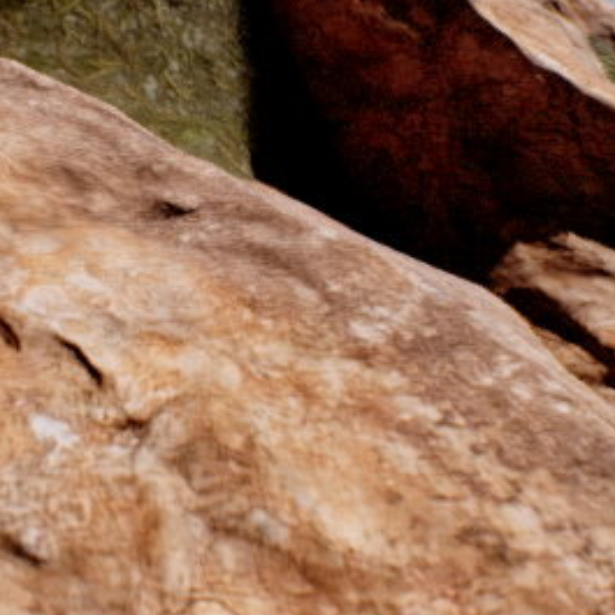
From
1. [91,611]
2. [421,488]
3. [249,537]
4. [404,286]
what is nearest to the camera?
[91,611]

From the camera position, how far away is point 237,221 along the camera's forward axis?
768 inches

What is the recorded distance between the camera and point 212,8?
30353 millimetres

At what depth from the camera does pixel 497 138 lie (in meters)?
30.2

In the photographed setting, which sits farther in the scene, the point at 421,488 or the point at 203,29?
the point at 203,29

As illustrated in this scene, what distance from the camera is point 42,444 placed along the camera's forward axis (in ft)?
43.5

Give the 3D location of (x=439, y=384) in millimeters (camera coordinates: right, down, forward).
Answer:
(2589, 1433, 16714)

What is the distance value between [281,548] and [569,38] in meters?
35.1

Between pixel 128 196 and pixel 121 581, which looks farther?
pixel 128 196

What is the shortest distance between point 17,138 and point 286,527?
12.4 metres

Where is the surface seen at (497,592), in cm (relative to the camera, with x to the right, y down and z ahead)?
(283, 435, 1351)

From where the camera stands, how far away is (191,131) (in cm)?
2718

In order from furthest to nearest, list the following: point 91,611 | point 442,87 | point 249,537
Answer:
1. point 442,87
2. point 249,537
3. point 91,611

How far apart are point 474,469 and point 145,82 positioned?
18756mm

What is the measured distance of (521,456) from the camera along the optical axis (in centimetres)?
1574

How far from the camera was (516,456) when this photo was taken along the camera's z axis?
1573 centimetres

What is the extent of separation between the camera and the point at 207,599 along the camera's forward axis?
40.0 feet

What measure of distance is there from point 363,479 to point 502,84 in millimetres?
19887

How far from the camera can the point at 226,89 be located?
2923cm

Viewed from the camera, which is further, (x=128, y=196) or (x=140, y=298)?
(x=128, y=196)

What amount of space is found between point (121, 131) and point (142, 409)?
10611 mm

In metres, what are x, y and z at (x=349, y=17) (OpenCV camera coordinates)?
(1.78, -12.57, 31.21)

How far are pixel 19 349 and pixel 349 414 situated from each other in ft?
21.9
